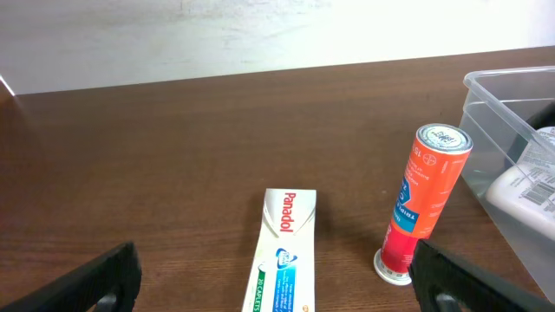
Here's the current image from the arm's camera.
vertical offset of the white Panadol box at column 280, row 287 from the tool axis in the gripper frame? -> Go 0.103 m down.
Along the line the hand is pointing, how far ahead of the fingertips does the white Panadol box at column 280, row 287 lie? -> Looks like 0.071 m.
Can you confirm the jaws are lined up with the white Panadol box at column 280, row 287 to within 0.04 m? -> No.
